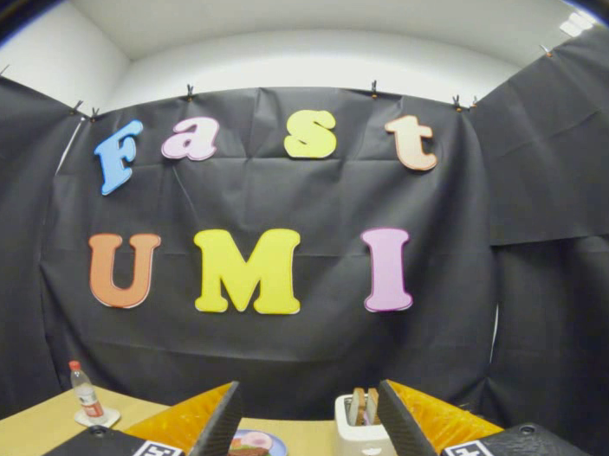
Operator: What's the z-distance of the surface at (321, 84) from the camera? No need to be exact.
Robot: 1.19 m or so.
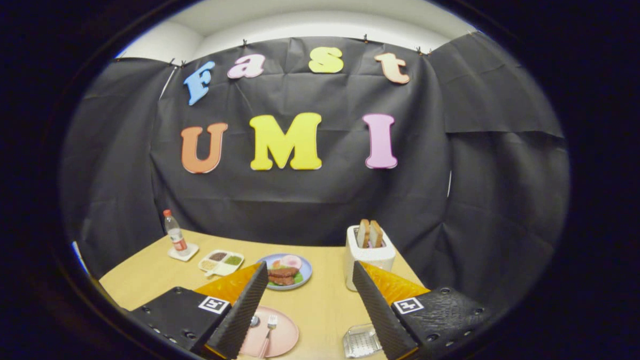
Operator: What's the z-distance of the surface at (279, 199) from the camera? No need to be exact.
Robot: 0.79 m or so.
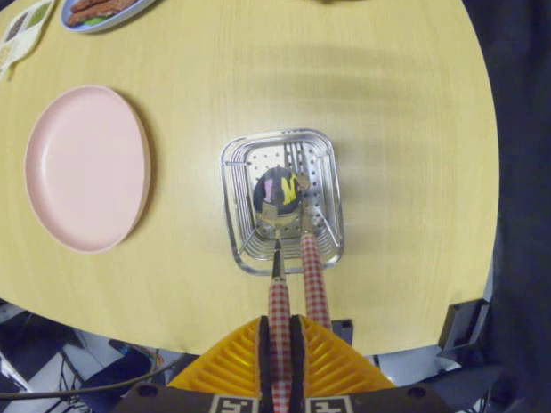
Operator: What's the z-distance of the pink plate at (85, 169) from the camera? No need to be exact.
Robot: 0.29 m or so.
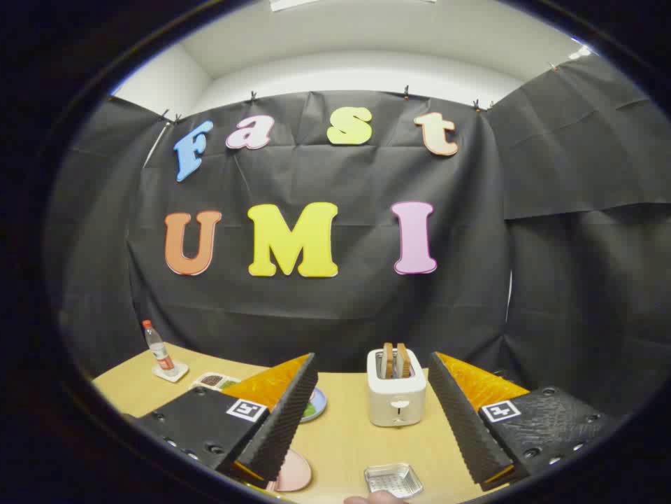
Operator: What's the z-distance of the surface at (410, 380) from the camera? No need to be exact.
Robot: 0.37 m or so.
